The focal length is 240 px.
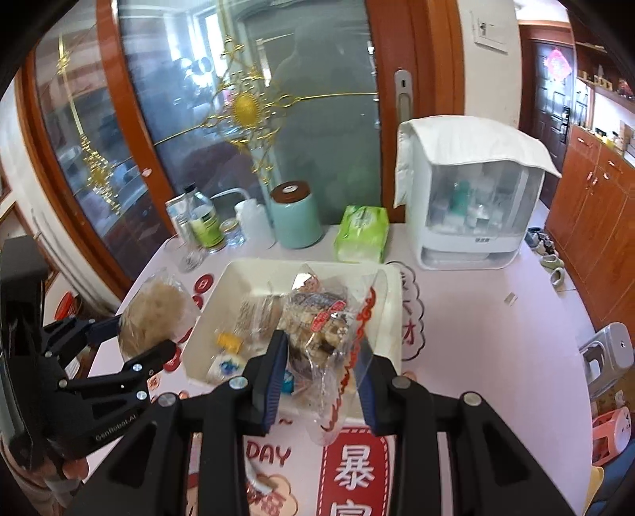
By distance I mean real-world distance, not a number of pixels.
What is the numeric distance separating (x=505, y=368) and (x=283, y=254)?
52.5 centimetres

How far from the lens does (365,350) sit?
0.094 metres

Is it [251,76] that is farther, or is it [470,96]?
[251,76]

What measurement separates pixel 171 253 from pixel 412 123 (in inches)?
28.30

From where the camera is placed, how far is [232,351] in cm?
36.9

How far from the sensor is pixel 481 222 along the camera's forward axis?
1.173ft

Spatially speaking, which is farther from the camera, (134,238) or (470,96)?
(134,238)

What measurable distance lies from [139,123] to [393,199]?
2.334 feet

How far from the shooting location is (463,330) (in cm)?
36.5

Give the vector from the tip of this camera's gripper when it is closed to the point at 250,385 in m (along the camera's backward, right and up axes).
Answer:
(0.051, -0.026, -0.004)

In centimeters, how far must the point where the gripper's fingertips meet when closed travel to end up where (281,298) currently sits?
30.8

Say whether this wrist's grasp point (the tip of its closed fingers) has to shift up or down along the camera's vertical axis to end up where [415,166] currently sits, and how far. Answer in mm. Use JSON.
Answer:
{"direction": "up", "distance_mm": 223}

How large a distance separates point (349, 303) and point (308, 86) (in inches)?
19.72

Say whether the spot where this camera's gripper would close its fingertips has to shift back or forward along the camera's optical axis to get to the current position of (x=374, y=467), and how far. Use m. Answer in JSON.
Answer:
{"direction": "forward", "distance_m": 0.117}

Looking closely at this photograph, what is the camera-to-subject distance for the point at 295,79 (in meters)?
0.388

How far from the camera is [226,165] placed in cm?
54.9

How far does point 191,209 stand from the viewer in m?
0.537

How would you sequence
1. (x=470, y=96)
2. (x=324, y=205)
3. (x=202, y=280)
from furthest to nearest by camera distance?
(x=324, y=205) → (x=202, y=280) → (x=470, y=96)

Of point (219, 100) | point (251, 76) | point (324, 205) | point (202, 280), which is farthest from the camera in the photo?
point (324, 205)

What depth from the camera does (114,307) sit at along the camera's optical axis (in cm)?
115.6

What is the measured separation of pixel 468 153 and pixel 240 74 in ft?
1.566

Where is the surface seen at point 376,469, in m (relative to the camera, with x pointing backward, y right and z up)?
(-0.243, 0.080, -0.268)

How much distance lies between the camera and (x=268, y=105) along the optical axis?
0.433 meters

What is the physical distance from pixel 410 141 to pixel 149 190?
72.2cm

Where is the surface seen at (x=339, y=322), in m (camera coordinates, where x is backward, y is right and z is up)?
(-0.103, 0.009, -0.021)

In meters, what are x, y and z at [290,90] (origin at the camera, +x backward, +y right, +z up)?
(-0.407, -0.059, 0.389)

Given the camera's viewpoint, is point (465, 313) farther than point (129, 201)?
No
